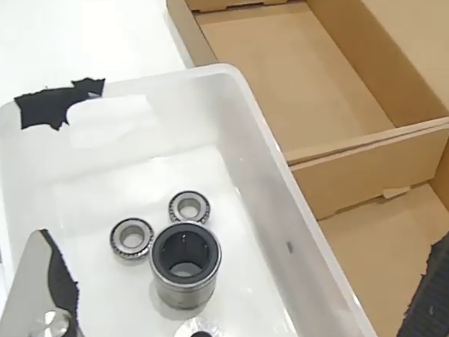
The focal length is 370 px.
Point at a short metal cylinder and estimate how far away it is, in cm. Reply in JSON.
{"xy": [183, 250], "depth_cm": 29.0}
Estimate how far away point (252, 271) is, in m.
0.34
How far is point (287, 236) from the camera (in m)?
0.30
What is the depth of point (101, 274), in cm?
31.8
